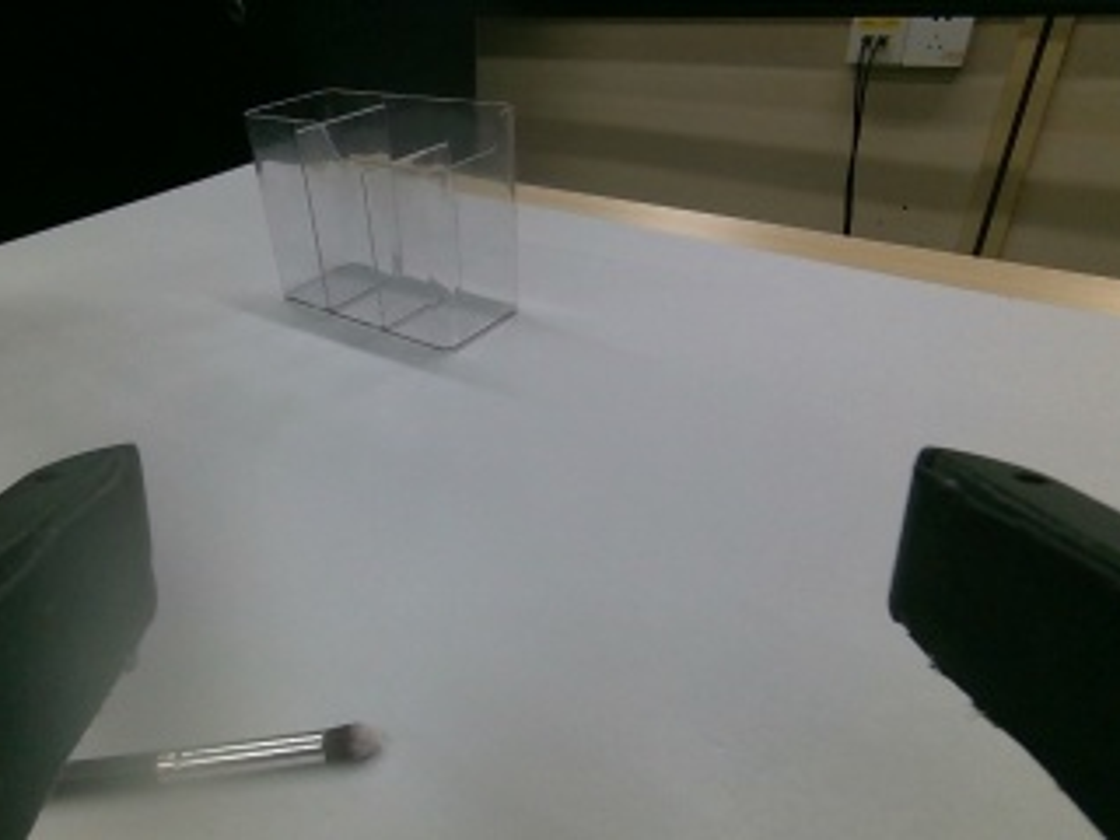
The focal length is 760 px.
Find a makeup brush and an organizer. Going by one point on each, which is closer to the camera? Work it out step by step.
Makeup brush: at (344, 743), depth ≈ 18.8 cm
Organizer: at (383, 166), depth ≈ 32.7 cm
Depths: 18.8 < 32.7
Closer: makeup brush
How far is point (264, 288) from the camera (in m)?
0.443
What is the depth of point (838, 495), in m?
0.254
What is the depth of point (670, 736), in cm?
18.5
